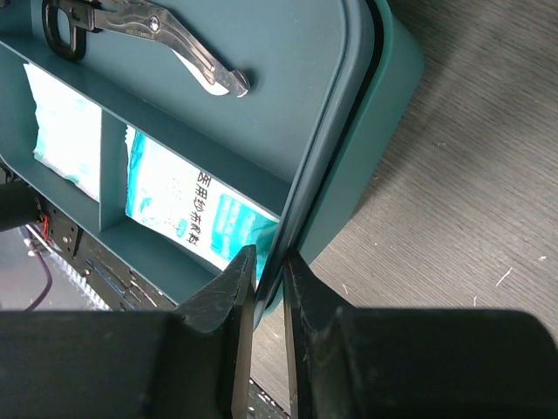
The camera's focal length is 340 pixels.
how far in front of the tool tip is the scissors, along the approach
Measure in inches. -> 3.3 inches.
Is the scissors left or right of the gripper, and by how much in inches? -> Left 2.3 inches.
